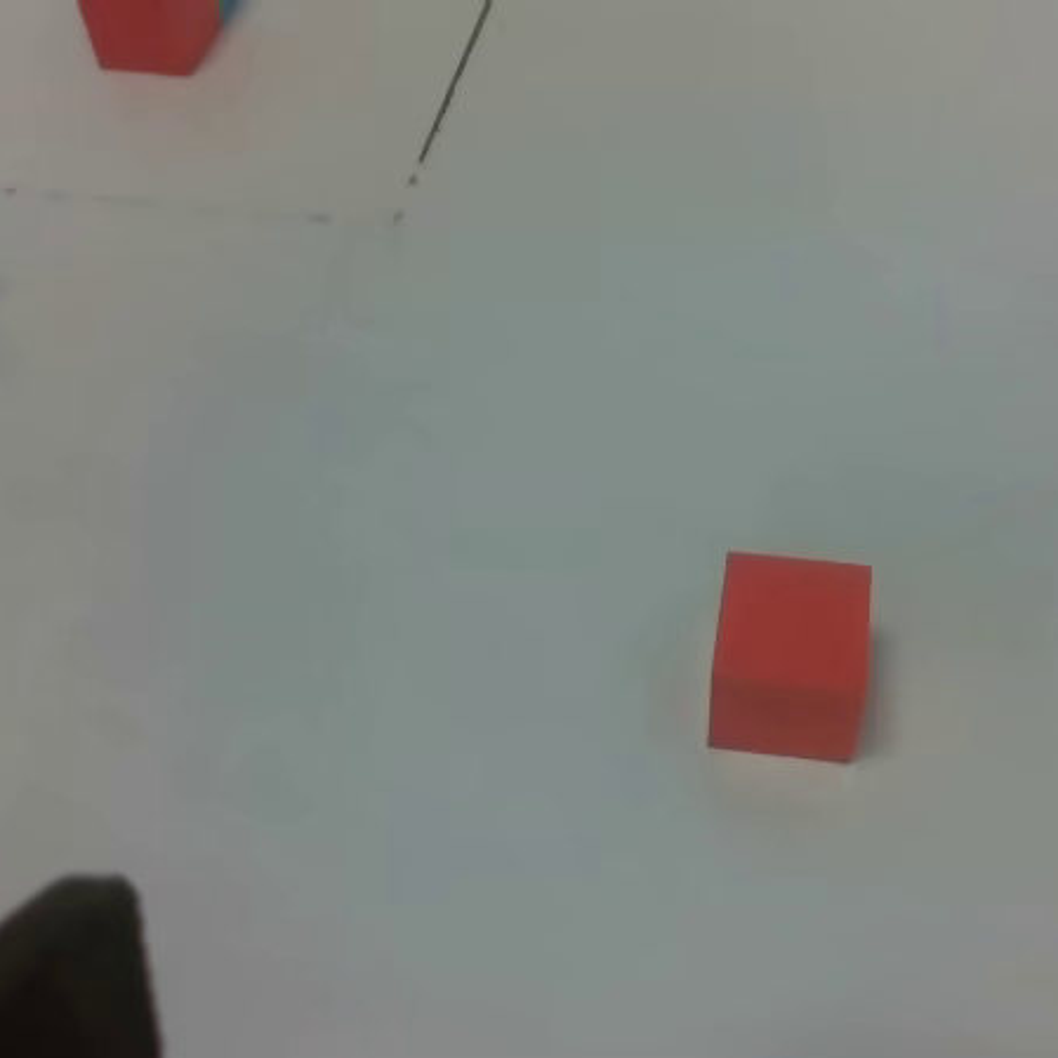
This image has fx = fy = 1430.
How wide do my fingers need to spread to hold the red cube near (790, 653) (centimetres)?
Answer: Roughly 4.1 cm.
